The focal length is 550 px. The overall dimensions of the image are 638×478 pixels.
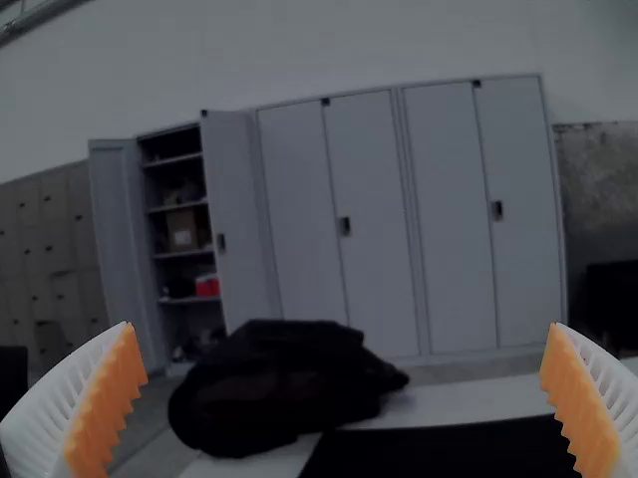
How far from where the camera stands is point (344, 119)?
134.36 inches

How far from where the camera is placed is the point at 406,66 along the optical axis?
339.3cm

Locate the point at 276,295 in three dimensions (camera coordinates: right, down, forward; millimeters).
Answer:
(-471, 308, 3614)

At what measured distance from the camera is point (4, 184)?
153.03 inches

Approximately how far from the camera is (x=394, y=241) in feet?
11.268

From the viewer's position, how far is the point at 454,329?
3437 mm

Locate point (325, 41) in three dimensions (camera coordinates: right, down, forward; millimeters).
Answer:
(-150, -1392, 3454)

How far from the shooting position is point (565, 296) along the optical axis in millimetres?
3287

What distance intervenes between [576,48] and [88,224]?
3.801 m

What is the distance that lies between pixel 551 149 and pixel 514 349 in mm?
1299

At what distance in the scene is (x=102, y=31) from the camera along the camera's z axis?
12.228 ft

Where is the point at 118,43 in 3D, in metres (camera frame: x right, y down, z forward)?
(-1.822, -1.630, 3.710)

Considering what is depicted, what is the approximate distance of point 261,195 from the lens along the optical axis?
11.636 feet

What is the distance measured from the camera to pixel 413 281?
3.441 m

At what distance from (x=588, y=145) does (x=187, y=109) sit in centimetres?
287.7

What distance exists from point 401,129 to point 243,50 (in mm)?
1253

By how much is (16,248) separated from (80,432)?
4.716 meters

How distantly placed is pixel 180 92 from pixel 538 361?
305.4 centimetres
